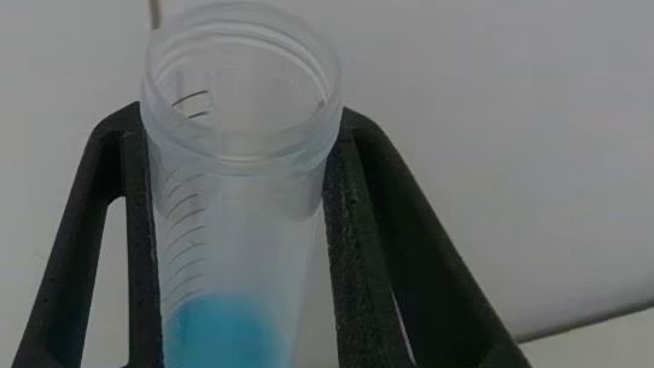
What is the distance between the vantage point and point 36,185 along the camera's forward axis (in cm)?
30.6

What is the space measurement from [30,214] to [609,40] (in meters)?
0.277

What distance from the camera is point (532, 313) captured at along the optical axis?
51.0cm

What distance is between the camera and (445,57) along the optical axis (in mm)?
358

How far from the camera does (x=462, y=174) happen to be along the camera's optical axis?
1.332 ft

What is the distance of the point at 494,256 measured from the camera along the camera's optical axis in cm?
45.8

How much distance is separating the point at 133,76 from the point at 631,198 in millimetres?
302

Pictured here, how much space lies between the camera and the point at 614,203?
470mm

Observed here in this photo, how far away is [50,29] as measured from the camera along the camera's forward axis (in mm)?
271

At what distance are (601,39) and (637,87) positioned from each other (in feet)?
0.142

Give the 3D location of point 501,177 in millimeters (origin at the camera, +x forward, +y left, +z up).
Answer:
(420, -86, 4)

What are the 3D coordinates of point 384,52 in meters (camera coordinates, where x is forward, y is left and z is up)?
(0.342, -0.023, 0.056)

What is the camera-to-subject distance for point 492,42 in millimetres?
363

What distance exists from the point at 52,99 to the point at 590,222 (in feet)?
1.036

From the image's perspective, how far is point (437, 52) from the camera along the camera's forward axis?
35.4cm

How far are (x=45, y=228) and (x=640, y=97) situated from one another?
300 millimetres

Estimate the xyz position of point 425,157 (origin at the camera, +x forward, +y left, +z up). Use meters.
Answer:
(0.389, -0.045, 0.013)

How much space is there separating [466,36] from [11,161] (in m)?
0.202
